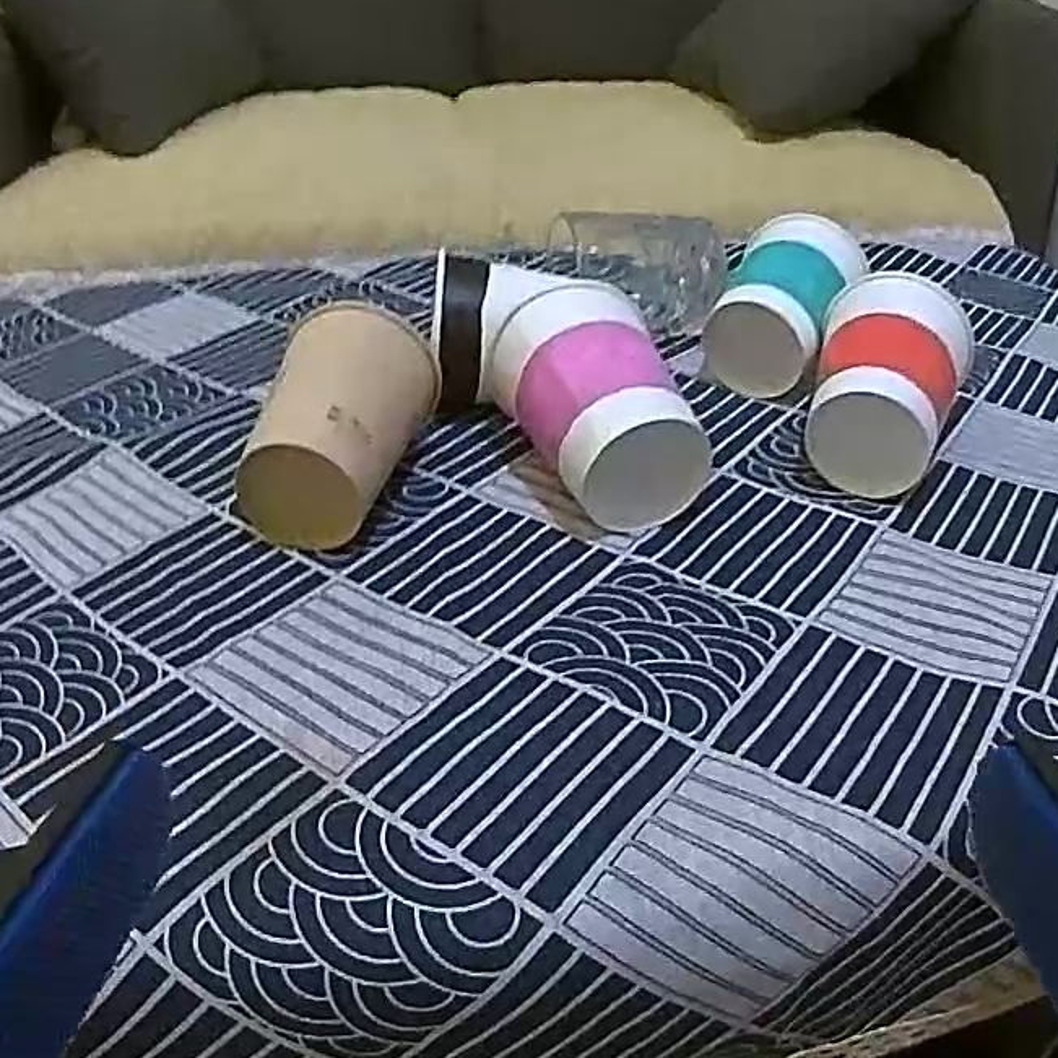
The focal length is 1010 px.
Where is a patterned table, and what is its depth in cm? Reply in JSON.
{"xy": [509, 719], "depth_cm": 29.5}
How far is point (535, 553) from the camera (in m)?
0.376
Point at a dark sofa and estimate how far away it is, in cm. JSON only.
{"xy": [476, 69], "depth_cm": 136.6}
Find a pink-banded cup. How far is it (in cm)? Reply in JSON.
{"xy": [598, 402], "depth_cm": 36.9}
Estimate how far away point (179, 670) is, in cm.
30.8
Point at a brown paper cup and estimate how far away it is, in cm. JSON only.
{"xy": [338, 426], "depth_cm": 35.6}
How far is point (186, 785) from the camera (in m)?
0.265
